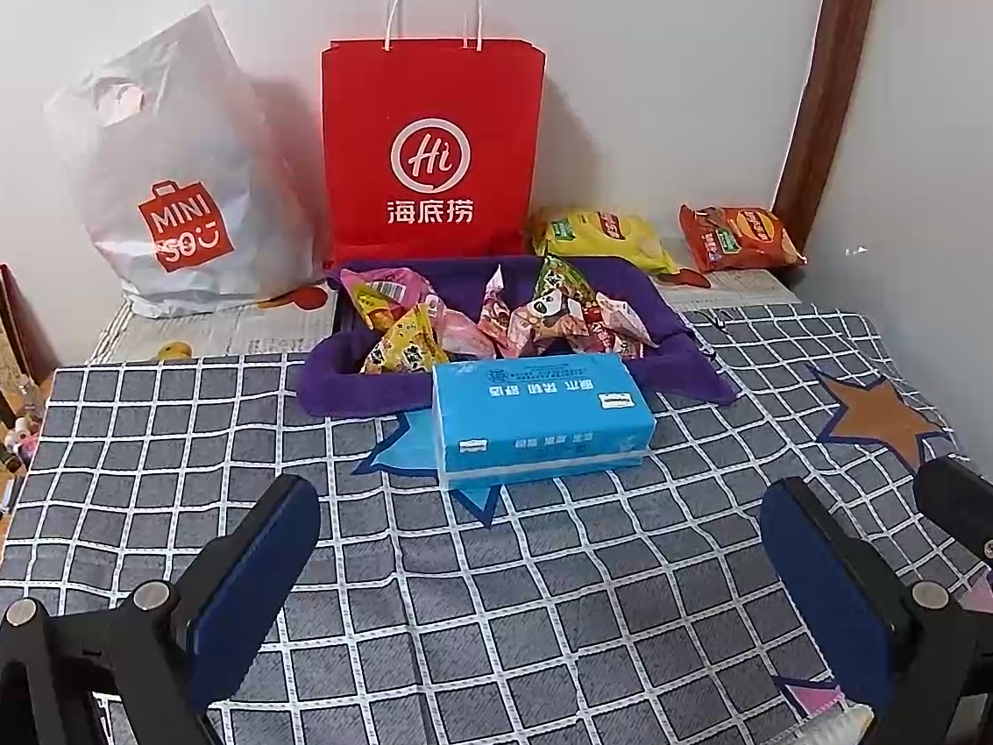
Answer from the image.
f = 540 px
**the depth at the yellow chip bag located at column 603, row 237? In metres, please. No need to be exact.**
0.67 m

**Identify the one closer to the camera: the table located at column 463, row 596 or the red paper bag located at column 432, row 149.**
The table

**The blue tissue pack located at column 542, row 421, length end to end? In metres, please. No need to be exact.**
0.15 m

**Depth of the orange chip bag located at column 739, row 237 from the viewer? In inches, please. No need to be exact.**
29 in

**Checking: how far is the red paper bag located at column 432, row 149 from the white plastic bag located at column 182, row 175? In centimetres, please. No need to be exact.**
26 cm

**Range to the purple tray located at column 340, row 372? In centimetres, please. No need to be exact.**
42 cm

